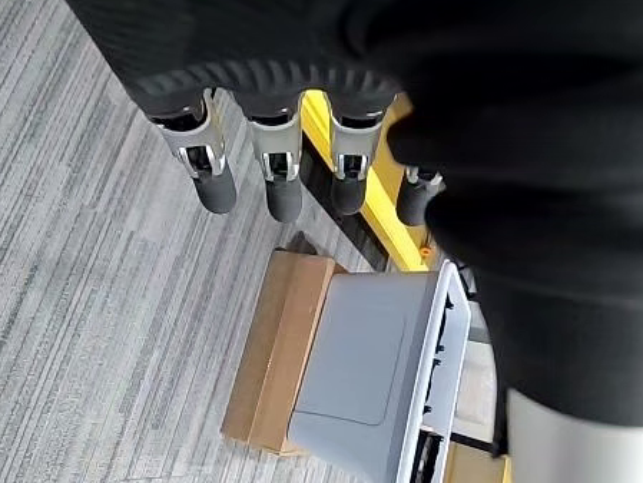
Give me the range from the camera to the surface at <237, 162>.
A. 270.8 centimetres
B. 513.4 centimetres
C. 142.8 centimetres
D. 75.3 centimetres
D.
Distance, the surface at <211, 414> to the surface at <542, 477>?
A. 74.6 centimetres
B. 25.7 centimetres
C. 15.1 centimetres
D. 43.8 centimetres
A.
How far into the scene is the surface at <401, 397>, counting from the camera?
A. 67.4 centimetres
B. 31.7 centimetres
A.
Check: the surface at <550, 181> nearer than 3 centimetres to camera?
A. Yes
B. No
B.
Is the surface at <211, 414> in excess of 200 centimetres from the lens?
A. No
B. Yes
A.
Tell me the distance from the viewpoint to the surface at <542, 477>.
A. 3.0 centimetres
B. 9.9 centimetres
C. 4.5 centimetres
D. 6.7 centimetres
D.
